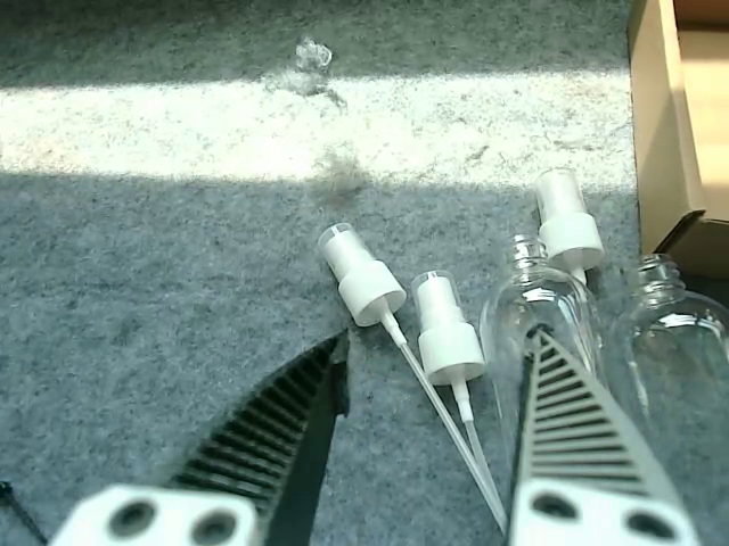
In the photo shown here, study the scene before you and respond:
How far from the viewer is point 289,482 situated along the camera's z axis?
0.286 feet

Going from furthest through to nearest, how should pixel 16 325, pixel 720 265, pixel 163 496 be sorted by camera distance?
pixel 16 325 > pixel 720 265 > pixel 163 496

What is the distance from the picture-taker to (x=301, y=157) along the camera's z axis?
0.25m

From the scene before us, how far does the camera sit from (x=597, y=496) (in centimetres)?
7.9

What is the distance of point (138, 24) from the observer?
30.8cm

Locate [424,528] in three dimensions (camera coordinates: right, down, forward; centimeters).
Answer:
(2.1, 8.7, 17.6)

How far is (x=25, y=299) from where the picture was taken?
0.23 meters

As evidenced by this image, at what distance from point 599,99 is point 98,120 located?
0.26m

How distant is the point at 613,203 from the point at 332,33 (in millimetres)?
176

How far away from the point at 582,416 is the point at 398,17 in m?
0.26

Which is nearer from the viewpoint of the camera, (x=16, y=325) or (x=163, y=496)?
(x=163, y=496)

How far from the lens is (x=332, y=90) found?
27.1 centimetres

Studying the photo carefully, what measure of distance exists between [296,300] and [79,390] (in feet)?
0.31

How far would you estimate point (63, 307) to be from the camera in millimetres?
227

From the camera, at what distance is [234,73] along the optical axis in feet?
0.93

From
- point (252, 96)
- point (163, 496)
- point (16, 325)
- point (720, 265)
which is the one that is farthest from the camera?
point (252, 96)

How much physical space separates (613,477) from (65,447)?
0.648 ft

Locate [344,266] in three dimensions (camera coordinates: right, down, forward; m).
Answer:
(-0.007, -0.003, 0.206)

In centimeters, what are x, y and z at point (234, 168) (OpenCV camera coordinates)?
(-6.3, -5.1, 25.3)

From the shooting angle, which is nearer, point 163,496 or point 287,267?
point 163,496

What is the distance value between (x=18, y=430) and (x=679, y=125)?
0.28 meters

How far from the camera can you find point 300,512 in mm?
92

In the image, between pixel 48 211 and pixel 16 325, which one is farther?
pixel 48 211
